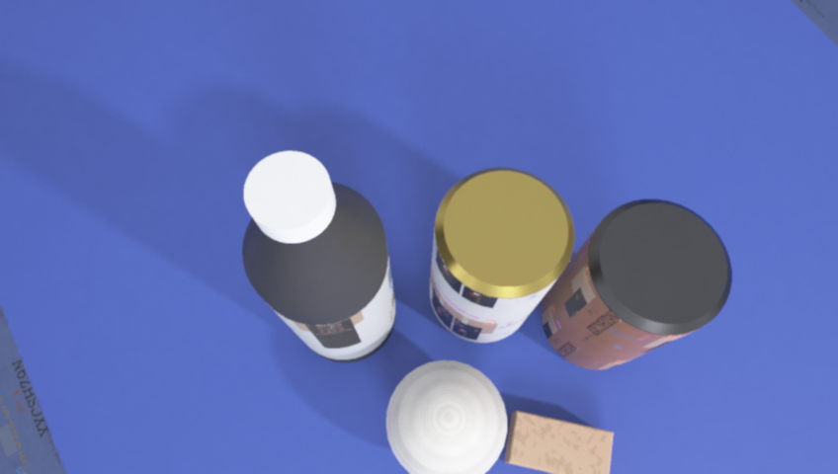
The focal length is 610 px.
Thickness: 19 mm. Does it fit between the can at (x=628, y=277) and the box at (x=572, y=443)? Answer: yes
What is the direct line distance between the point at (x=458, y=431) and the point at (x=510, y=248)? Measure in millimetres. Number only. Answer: 98
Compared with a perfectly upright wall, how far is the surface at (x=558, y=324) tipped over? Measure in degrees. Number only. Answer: 0
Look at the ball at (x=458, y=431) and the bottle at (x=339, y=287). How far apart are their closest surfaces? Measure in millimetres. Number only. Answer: 27
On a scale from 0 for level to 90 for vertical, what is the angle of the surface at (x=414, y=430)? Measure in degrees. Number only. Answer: 35
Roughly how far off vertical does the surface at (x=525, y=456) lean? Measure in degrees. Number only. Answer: 90
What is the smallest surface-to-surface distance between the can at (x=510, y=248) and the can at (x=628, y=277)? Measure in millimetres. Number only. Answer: 7
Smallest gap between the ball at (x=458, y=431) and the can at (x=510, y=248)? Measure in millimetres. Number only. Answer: 20
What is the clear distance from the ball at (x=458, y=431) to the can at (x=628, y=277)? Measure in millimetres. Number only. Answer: 50
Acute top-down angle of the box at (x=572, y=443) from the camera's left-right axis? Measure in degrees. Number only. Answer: 12
